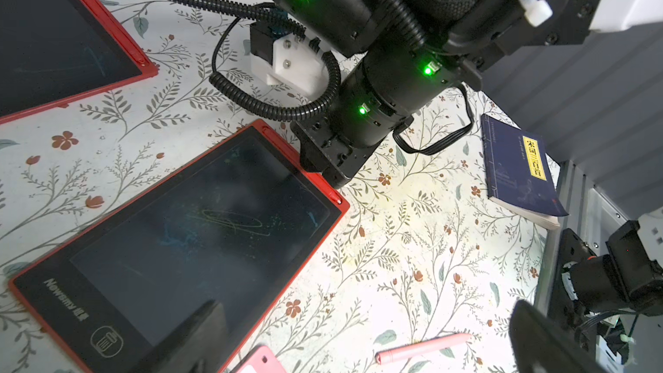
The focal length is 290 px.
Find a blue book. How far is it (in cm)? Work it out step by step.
Position in the image: (518, 167)
Edge pixels: (500, 121), (533, 221)
Apparent size = sqrt((533 - 500)^2 + (221 - 121)^2) = 105 px
Real size: about 18.8 cm
Depth = focal length * real size / apparent size = 290 * 18.8 / 105 = 51.9 cm
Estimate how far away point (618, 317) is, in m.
0.45
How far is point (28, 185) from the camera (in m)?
0.22
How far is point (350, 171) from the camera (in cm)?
23.6
